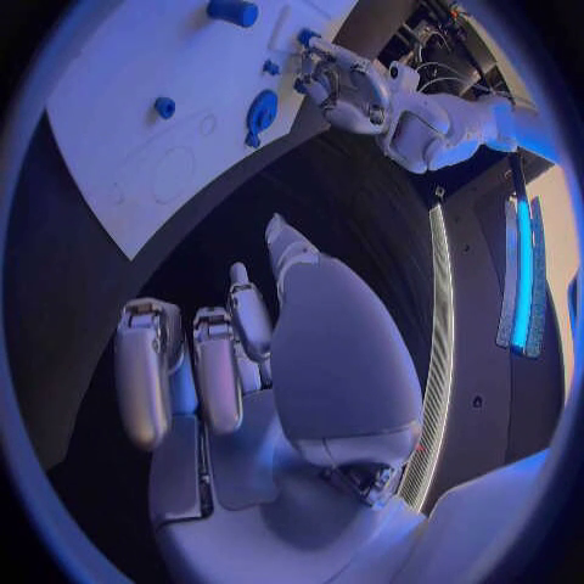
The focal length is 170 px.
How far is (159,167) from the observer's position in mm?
126

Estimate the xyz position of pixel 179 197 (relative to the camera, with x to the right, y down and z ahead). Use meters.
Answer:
(-0.154, -0.107, 0.189)

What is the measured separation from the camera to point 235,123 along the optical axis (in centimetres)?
18.1

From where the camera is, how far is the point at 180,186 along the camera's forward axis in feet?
0.58

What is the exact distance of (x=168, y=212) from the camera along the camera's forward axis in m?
0.18

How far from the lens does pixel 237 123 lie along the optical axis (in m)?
0.18

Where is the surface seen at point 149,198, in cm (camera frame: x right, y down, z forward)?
(-16.0, -8.5, 13.7)

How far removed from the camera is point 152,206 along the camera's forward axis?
0.492 ft

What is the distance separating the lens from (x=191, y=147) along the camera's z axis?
149mm

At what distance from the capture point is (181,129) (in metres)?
0.12

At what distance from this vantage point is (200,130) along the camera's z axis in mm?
141
